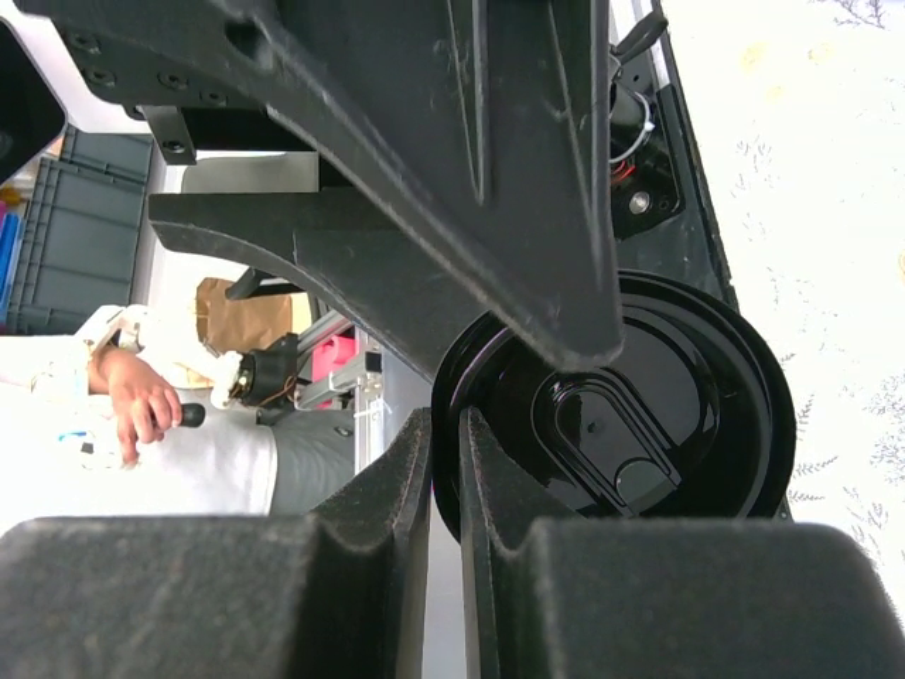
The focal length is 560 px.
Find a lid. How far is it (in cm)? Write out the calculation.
Pixel: (680, 430)
Edge pixels: (433, 404), (788, 391)
Size in pixels = sqrt((788 - 433)**2 + (404 - 391)**2) = 355 px
Actual size ~ 8.8 cm
Depth = focal length * actual size / size in pixels = 560 * 8.8 / 355 = 13.9 cm
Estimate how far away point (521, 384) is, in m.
0.15
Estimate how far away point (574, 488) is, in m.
0.15
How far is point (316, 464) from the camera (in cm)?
103.2
